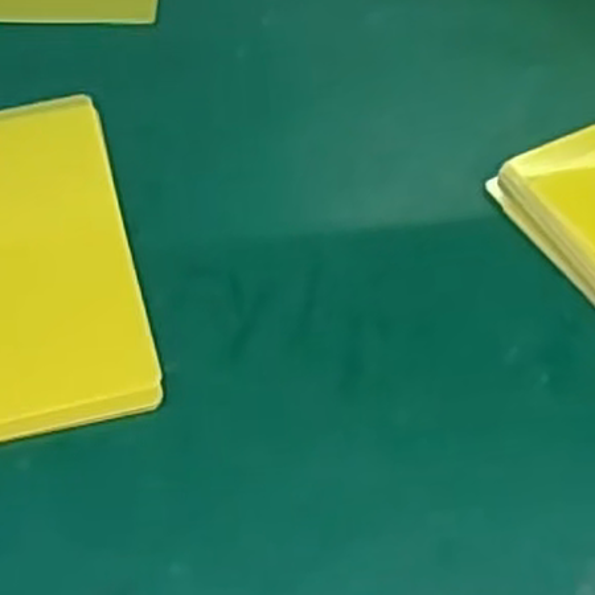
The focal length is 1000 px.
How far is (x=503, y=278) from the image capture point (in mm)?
350

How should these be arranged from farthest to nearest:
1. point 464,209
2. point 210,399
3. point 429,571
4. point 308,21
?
point 308,21, point 464,209, point 210,399, point 429,571

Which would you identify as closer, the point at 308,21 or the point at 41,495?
the point at 41,495

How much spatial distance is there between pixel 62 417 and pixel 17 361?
2.5 centimetres

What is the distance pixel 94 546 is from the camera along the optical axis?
0.945 feet

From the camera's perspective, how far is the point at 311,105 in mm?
405

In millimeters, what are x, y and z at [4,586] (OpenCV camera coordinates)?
(-84, 83, 279)

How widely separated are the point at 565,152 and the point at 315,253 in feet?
0.325

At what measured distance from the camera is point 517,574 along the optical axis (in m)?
0.290

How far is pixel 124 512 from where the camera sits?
11.64 inches

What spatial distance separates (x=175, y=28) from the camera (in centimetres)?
42.5

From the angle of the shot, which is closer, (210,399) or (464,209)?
(210,399)

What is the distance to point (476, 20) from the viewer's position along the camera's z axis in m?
0.434

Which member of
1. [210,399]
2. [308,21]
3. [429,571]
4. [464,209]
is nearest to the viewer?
[429,571]

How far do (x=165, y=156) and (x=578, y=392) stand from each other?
174mm

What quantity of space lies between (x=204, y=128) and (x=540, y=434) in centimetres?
17.5

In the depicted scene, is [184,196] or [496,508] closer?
[496,508]

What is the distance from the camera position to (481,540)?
0.973ft

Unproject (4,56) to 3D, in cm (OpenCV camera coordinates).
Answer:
(-12.0, -9.9, 40.8)

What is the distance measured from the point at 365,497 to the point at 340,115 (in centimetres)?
16.6

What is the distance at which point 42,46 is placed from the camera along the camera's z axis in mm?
412

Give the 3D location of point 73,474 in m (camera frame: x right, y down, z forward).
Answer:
(-0.069, 0.054, 0.301)

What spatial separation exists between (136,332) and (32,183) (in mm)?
76
